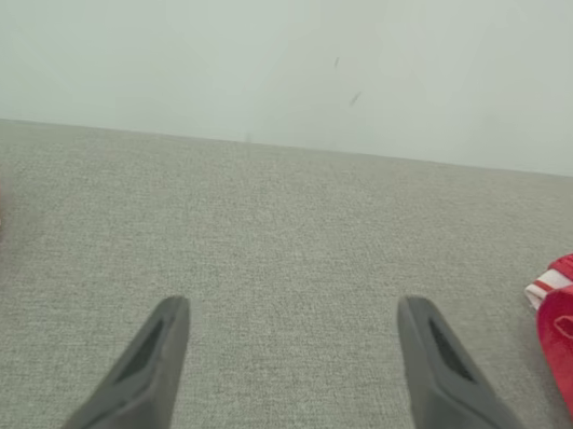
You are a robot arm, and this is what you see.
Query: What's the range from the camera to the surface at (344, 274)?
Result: 11.3 in.
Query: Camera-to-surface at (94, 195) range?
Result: Roughly 12.8 in from the viewpoint.
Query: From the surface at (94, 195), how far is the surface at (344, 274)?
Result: That's roughly 6.3 in.
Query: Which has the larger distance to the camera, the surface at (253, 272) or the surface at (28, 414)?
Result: The surface at (253, 272), by depth.
